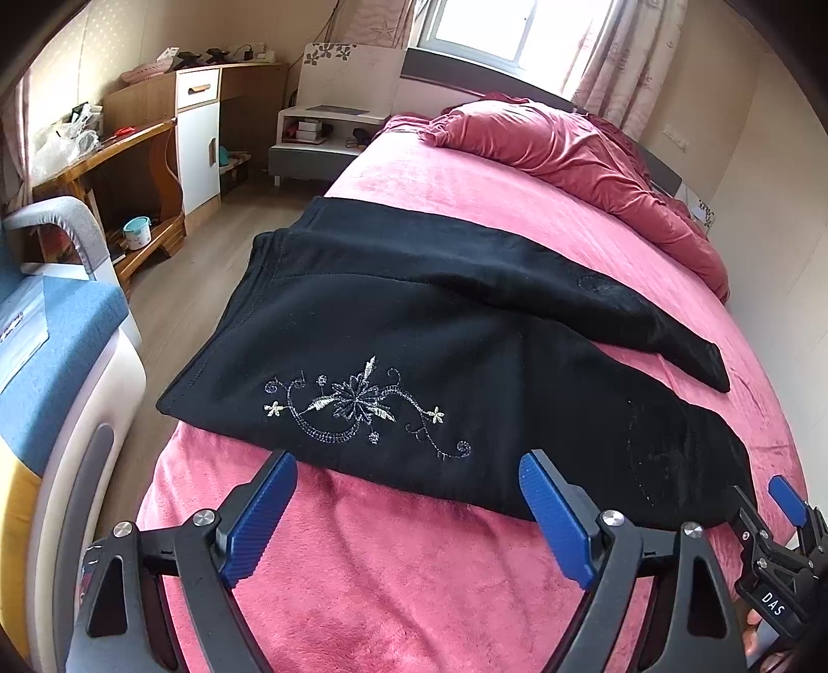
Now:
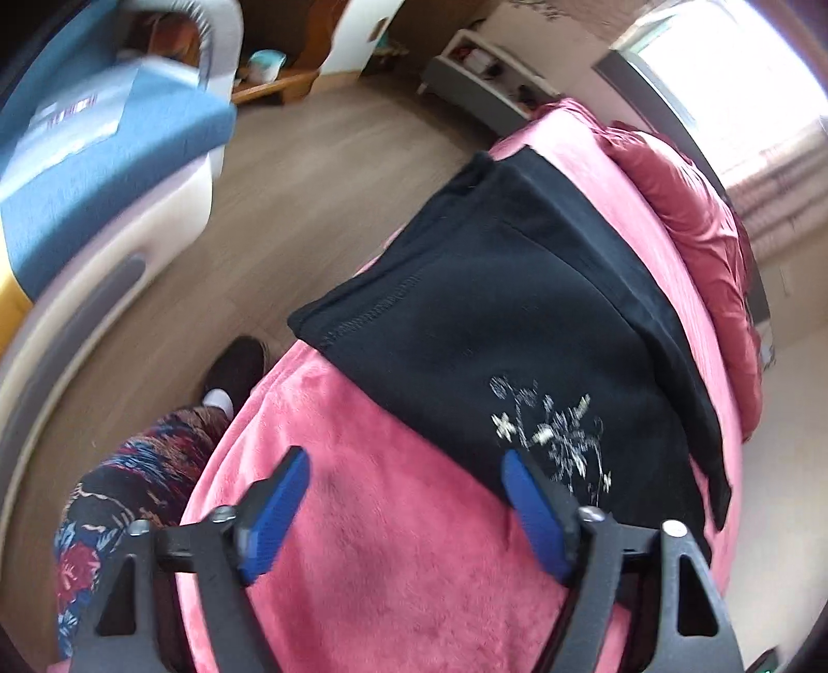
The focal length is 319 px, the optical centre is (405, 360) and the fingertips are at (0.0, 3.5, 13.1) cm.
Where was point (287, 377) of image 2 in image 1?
[170, 440]
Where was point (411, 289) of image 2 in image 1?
[212, 356]
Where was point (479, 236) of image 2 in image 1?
[257, 299]
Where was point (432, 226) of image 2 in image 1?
[228, 311]
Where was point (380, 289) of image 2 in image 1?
[196, 365]
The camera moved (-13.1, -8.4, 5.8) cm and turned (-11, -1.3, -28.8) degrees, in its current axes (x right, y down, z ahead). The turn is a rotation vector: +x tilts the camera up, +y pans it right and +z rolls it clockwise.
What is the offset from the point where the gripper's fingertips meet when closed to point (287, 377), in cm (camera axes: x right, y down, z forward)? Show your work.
In image 1: (170, 440)
Lens distortion: too large to triangulate
Depth by eye: about 15.9 cm
Right of the camera: about -6.1 cm
Down from the camera: about 0.9 cm
Offset = (right, down, depth) - fingertips = (-6.1, 0.9, 15.9) - (0.0, 3.5, 13.1) = (-6.1, -2.6, 2.8) cm
Between the fingers? no
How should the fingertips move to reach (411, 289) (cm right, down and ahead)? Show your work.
In image 1: (212, 356)
Lens distortion: too large to triangulate
Depth by eye: about 17.1 cm
Right of the camera = (x - centre x) * depth / focal length = (411 - 405) * 17.1 / 319 = 0.3 cm
Down from the camera = (y - centre y) * depth / focal length = (289 - 360) * 17.1 / 319 = -3.8 cm
Offset = (right, down, depth) - fingertips = (0.3, -3.8, 17.1) - (0.0, 3.5, 13.1) = (0.3, -7.3, 4.0) cm
Between the fingers? no
